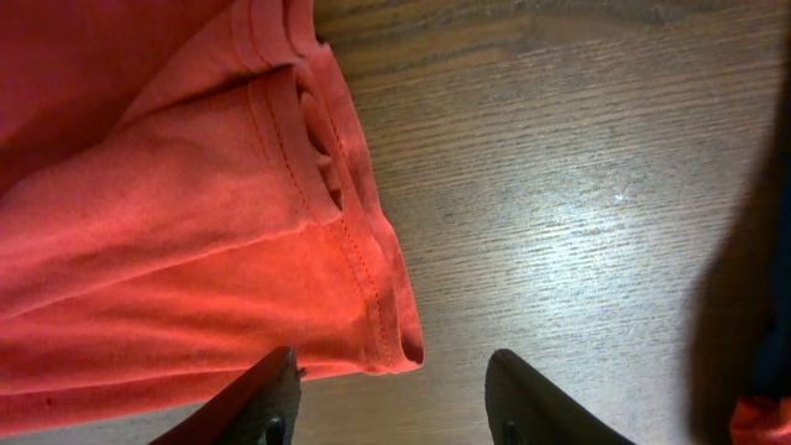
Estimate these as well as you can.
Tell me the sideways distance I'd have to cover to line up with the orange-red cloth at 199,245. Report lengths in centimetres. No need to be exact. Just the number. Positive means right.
-7
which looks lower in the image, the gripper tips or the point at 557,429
the point at 557,429
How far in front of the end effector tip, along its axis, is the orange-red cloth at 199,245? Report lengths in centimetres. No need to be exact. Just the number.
6
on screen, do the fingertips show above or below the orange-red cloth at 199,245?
below
